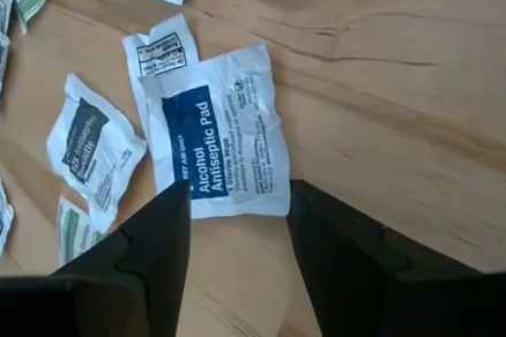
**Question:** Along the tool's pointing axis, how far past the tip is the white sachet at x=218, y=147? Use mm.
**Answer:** The white sachet at x=218, y=147 is 14 millimeters ahead.

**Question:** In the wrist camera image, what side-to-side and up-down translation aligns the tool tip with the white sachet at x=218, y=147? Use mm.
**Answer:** Go 7 millimeters left and 8 millimeters up.

